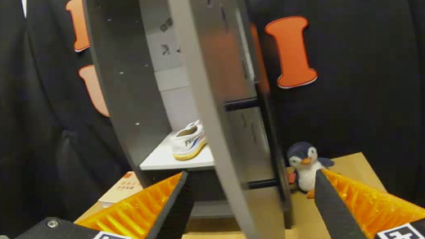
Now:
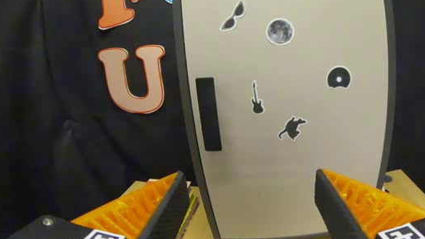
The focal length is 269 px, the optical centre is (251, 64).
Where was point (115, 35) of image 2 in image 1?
[89, 55]
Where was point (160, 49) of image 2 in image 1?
hidden
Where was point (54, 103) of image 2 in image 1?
[51, 118]
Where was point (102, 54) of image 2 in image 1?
[82, 72]
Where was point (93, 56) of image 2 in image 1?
[76, 74]
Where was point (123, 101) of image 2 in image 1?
[104, 109]
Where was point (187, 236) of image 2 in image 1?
hidden
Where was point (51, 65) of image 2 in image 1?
[44, 87]
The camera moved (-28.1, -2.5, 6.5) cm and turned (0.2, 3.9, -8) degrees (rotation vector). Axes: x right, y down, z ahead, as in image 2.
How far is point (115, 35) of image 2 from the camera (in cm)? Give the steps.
Same point in image 1: (89, 55)
Lens distortion: too large to triangulate
Estimated depth ≈ 103.3 cm
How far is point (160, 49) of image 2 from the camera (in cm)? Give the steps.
Same point in image 1: hidden, so can't triangulate
Estimated depth ≈ 101.3 cm
